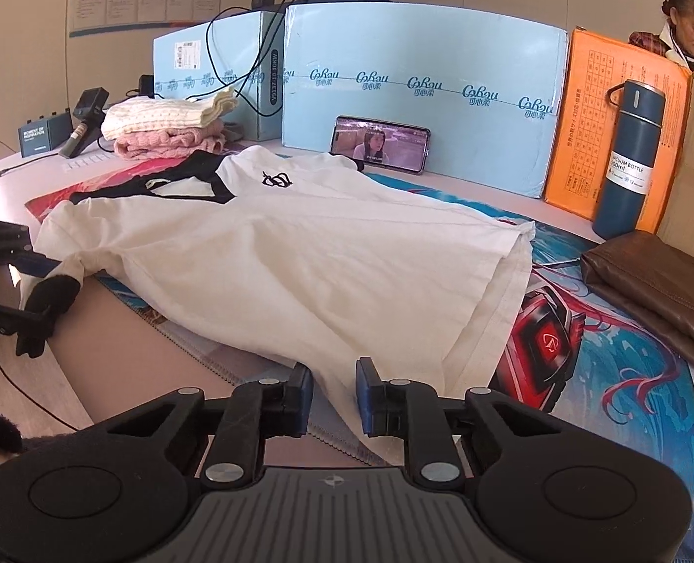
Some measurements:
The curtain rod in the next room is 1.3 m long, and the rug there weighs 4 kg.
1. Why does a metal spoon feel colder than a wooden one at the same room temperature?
Metal conducts heat away from your hand faster than wood does.
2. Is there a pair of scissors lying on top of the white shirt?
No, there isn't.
3. I want to know how far the phone at pixel <380, 143> is from the camera. In centimetres, please. Return JSON.
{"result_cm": 57.1}
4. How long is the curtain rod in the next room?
1.3 m
5. In three-dimensional space, how far apart are the orange box at pixel <604, 123> and the blue vacuum bottle at pixel <631, 158> in centimetres? Return JSON.
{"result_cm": 9.2}
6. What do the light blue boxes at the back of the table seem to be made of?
They seem to be made of cardboard.
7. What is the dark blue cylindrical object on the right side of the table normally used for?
It is normally used to carry drinks and keep them hot or cold.
